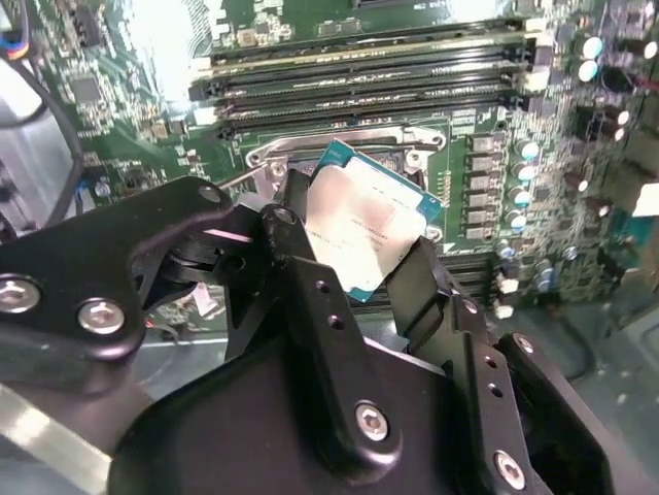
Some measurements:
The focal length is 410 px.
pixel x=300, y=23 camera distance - 180 millimetres
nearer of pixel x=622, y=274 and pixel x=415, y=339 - pixel x=415, y=339
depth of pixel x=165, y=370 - 258 millimetres
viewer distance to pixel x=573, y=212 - 230 millimetres
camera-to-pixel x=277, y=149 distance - 209 millimetres
